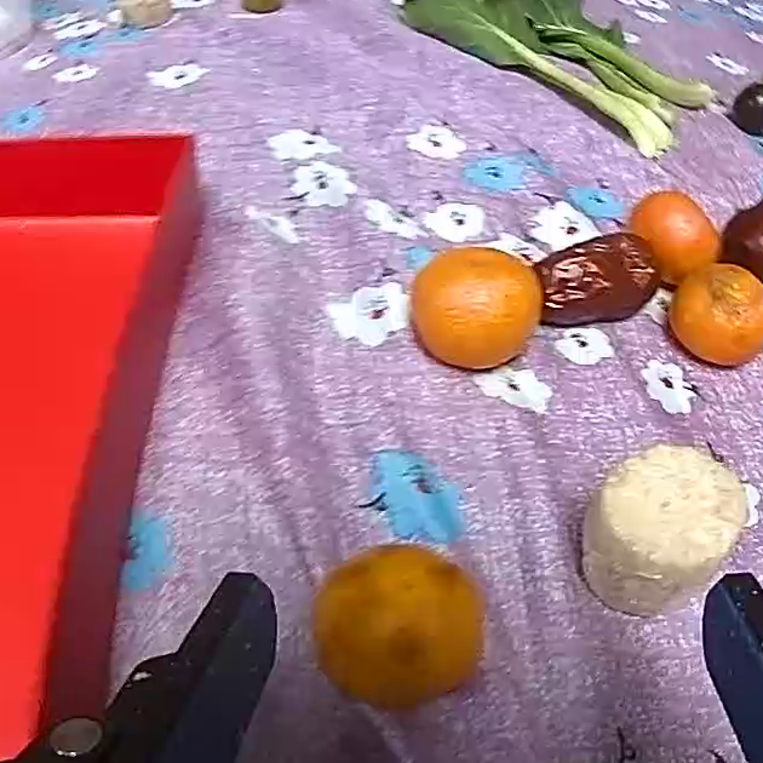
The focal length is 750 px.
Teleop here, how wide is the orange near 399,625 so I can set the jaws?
3.3 centimetres

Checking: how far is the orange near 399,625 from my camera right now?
13.1 centimetres

